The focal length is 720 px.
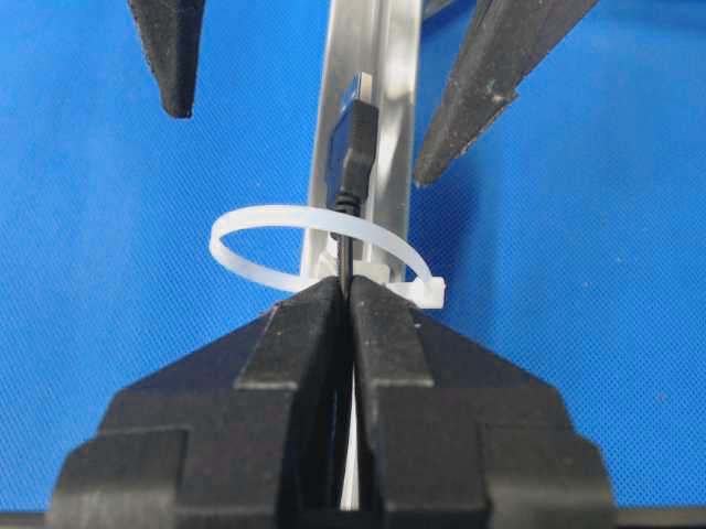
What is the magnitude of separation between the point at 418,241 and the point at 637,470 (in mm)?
94

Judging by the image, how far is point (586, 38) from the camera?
0.264 m

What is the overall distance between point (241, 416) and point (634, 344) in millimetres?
180

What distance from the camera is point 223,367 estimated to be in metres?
0.090

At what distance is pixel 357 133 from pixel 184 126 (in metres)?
0.098

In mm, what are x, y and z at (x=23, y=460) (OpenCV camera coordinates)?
(-92, 52, 202)

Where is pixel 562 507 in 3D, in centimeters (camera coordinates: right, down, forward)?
(1.9, 2.1, 6.5)

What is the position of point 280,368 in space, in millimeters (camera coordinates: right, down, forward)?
(-8, 12, 90)

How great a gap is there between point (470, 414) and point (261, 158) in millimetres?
178

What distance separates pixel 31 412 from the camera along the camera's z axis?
207mm

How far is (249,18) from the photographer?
10.24 inches

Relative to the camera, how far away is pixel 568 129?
0.250m

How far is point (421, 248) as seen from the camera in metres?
0.231

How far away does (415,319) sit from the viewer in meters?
0.115

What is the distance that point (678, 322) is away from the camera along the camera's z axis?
0.227 m

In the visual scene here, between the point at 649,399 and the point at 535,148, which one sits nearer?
the point at 649,399

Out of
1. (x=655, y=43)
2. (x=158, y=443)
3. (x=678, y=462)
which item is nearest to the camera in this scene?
(x=158, y=443)

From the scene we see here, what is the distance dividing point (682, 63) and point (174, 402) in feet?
0.823

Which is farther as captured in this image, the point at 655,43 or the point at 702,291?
the point at 655,43

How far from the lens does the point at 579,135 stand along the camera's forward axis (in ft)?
0.819

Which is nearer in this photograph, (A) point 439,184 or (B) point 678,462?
(B) point 678,462

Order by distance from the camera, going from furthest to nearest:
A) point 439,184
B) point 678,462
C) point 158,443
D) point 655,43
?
point 655,43 → point 439,184 → point 678,462 → point 158,443

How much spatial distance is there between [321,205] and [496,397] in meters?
0.131
